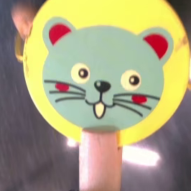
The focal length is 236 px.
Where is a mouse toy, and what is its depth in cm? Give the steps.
Pixel: (105, 67)
Opposite edges: (24, 69), (189, 69)
Span in the image = 189 - 24 = 165 px
Real span ≈ 5.4 cm
Distance = focal length × real span / span in the image = 236 × 5.4 / 165 = 7.7 cm
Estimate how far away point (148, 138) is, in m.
0.155
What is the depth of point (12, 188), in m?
0.214
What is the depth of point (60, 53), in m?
0.074
